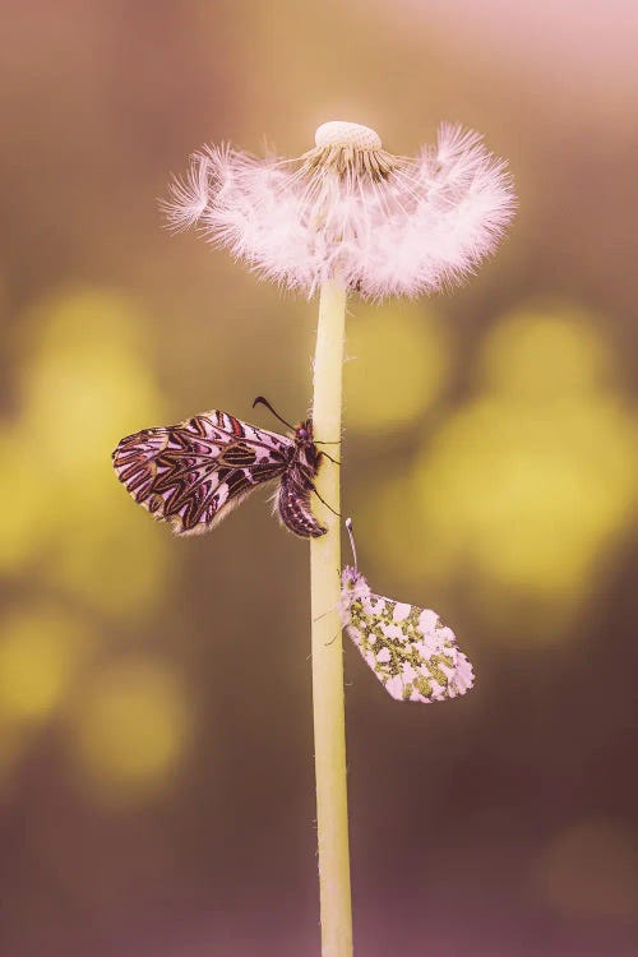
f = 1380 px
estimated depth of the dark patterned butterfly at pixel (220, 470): 18.0cm
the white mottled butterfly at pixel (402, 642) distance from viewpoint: 18.2cm
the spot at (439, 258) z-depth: 18.5cm
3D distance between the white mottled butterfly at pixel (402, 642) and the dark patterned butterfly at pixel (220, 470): 3.3cm
